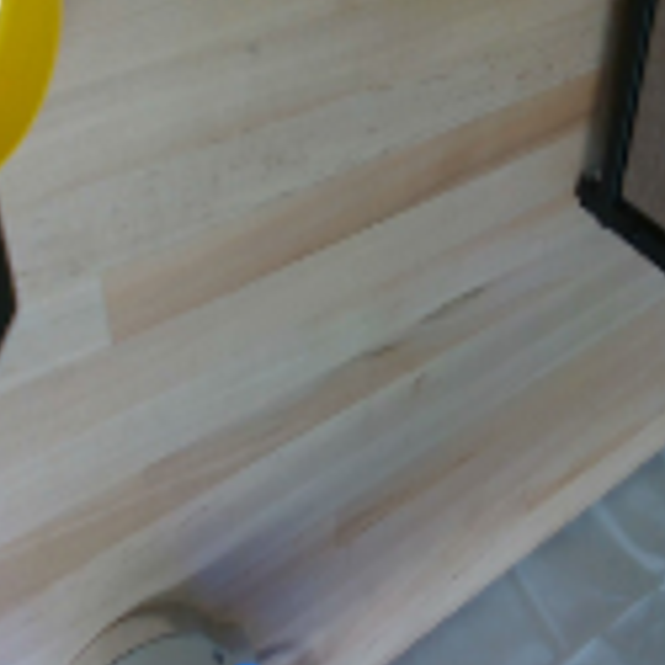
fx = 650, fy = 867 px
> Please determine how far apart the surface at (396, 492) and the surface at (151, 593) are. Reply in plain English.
~21.1 centimetres
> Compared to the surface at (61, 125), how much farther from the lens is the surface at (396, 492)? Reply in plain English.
Close to 25.3 centimetres.
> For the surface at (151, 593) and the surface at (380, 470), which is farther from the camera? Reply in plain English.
My answer is the surface at (380, 470).
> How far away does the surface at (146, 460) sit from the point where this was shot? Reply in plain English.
The camera is 40.4 centimetres from the surface at (146, 460).
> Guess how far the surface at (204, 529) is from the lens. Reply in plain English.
45.1 centimetres or so.
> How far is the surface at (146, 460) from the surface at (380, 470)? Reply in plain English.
That's roughly 20.5 centimetres.
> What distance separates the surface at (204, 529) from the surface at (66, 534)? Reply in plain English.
That's roughly 9.2 centimetres.
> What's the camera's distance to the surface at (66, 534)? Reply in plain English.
39.3 centimetres.
